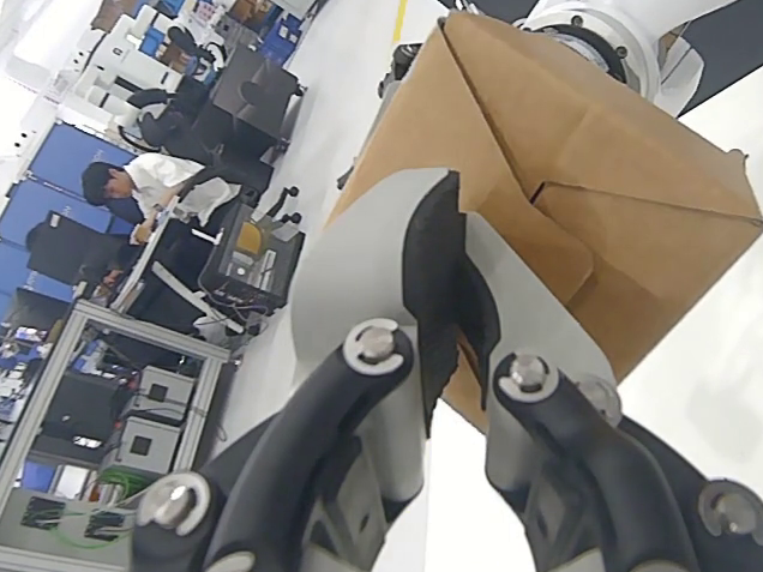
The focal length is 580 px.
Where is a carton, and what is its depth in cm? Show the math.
Location: (568, 162)
Edges: (395, 96), (713, 285)
Size in pixels = √((713 − 395)² + (285 − 96)²) = 370 px
Physical size ≈ 8.5 cm
Depth = focal length × physical size ÷ size in pixels = 580 × 8.5 ÷ 370 = 13.3 cm
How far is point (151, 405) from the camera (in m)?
2.87
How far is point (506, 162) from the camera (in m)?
0.13
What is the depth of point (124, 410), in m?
2.94
